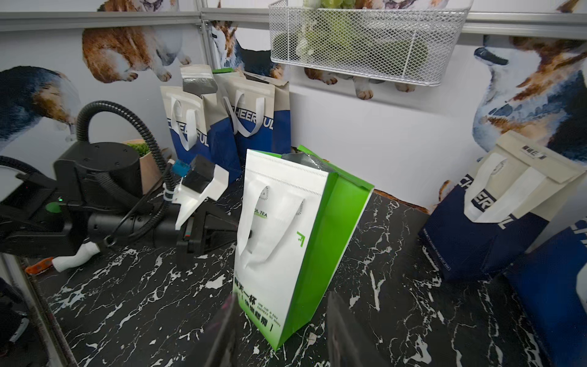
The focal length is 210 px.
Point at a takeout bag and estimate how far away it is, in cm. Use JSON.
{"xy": [198, 120], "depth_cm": 54.0}
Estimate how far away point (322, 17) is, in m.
0.421
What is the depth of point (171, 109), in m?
0.579
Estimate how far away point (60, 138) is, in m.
0.547
